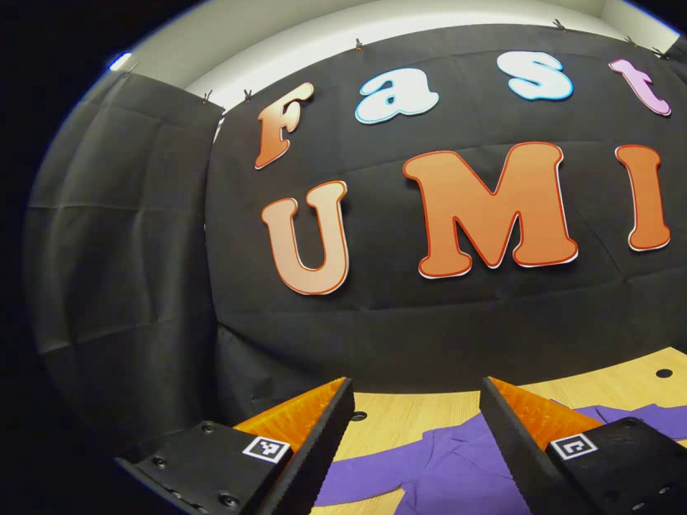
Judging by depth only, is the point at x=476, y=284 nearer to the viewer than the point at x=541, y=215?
no
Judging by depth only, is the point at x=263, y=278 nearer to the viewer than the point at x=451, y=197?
no
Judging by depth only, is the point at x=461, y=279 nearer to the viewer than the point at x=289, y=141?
yes
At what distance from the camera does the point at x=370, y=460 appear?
40.1cm
